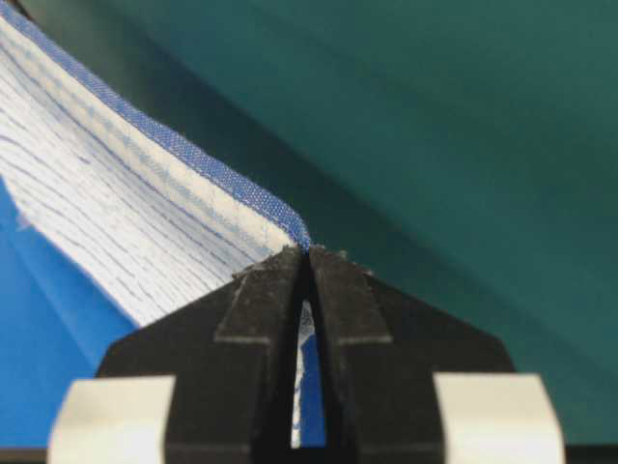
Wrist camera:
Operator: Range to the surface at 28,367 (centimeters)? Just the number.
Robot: 46.1
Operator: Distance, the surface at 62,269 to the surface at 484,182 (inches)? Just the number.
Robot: 14.6
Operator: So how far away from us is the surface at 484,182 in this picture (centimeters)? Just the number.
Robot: 28.5
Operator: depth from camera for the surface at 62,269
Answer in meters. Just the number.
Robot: 0.521
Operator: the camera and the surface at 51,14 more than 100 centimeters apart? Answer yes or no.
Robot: no
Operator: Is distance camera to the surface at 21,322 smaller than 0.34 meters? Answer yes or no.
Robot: no
